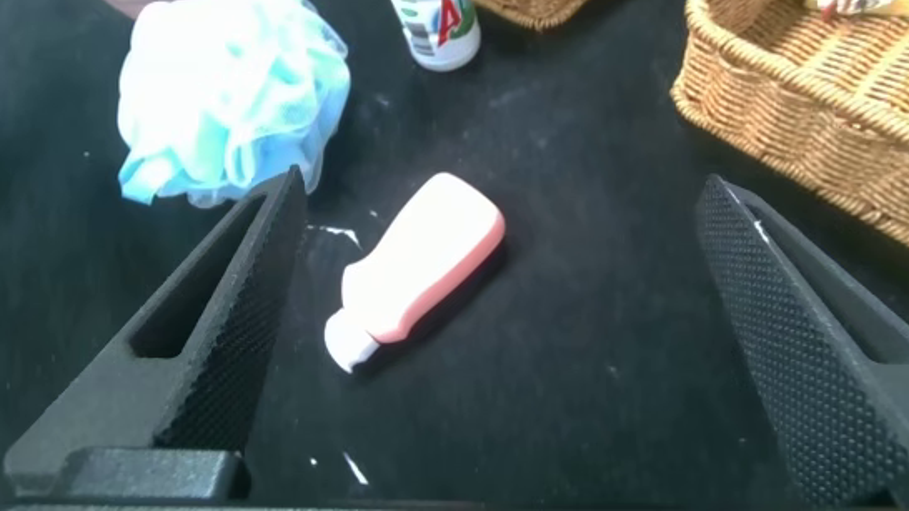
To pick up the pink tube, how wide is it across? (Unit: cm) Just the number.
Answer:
4.4
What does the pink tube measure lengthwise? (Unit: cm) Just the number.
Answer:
11.5
